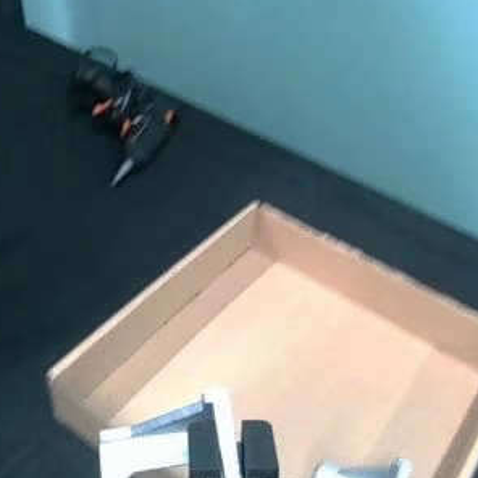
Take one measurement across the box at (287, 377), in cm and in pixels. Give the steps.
True size ≈ 20.2 cm
Opposite edges: (132, 300), (474, 471)
Apparent size = sqrt((474 - 132)^2 + (471 - 300)^2) = 382 px
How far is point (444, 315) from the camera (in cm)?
40.1
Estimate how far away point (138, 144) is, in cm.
54.7
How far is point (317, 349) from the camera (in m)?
0.41
